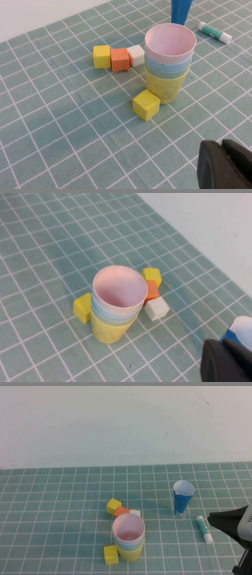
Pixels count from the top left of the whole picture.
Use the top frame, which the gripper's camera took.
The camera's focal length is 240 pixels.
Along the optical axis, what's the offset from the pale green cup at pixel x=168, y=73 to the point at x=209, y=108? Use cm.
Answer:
8.0 cm.
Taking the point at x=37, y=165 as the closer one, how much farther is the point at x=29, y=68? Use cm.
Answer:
14.6 cm.
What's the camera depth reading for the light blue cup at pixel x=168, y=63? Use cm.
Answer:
36.2 cm.
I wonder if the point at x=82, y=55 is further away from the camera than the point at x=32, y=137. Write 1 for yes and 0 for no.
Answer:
1
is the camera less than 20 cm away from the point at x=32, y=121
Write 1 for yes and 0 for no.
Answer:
0
